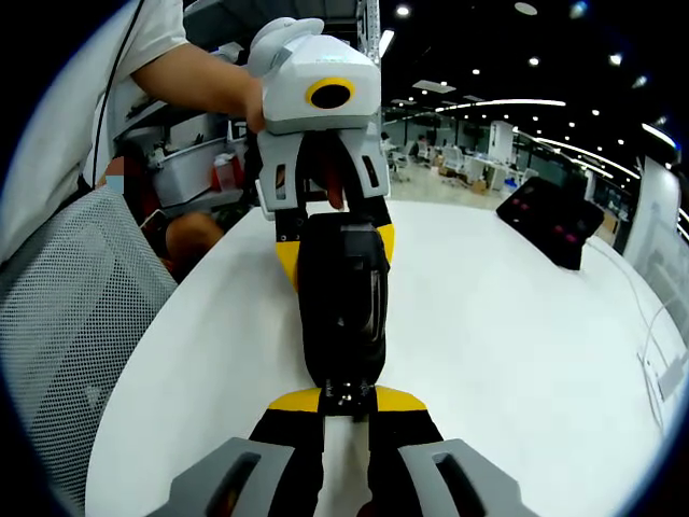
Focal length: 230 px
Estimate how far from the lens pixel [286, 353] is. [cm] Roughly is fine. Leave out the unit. 15
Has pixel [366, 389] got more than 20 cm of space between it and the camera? No
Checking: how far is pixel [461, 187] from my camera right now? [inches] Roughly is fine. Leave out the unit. 133
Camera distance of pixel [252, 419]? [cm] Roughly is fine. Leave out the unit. 11
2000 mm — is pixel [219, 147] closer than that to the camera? Yes
